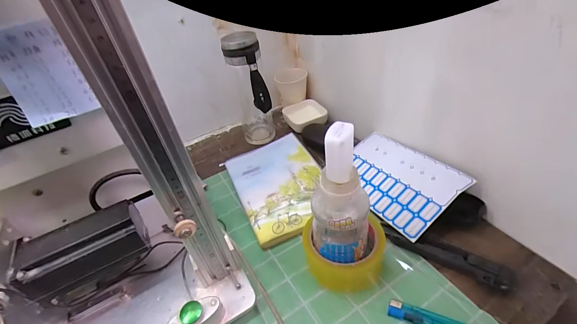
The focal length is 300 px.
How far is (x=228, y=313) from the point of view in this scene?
33.9 cm

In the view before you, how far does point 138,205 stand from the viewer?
1.275ft

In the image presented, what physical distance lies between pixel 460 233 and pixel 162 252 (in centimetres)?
40.6

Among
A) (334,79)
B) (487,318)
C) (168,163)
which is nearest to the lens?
(168,163)

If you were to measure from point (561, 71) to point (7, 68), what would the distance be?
470 millimetres

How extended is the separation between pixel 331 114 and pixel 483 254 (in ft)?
1.234

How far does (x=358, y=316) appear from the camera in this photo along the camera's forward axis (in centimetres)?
33.4

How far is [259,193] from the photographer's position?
0.480 m

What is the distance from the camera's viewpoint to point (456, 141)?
15.77 inches

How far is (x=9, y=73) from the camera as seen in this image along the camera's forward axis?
0.761 ft

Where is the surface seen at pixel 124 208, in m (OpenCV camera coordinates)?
(-0.183, 0.052, 0.330)

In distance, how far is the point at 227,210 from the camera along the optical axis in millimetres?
478

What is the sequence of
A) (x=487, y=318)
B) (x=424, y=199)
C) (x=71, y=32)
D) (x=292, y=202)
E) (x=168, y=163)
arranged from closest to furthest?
(x=71, y=32) < (x=168, y=163) < (x=487, y=318) < (x=424, y=199) < (x=292, y=202)

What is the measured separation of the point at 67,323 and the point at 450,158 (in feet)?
1.737

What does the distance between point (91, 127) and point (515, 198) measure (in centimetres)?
48.7

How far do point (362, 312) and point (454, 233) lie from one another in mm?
168

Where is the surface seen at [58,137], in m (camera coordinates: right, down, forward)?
(-0.214, -0.023, 0.276)

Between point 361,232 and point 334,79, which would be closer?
point 361,232

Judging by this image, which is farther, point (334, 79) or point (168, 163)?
point (334, 79)

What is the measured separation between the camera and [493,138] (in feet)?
1.164

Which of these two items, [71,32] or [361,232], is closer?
[71,32]

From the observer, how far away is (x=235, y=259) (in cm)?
35.9

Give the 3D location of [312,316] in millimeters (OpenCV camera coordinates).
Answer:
(27, 178, 340)
